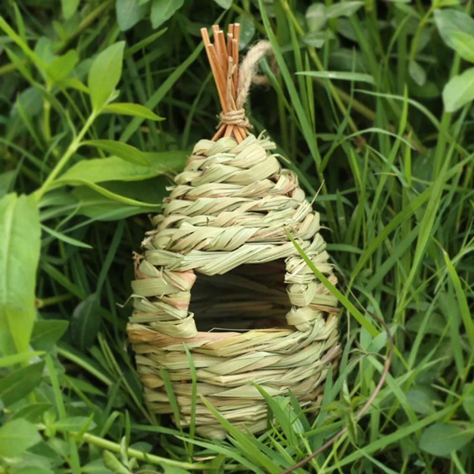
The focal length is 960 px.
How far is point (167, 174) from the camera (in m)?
0.57
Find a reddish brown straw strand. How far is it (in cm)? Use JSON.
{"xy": [221, 74], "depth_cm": 52.7}
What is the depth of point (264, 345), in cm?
50.8
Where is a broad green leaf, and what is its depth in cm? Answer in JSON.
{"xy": [123, 168], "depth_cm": 56.7}
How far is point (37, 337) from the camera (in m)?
0.51
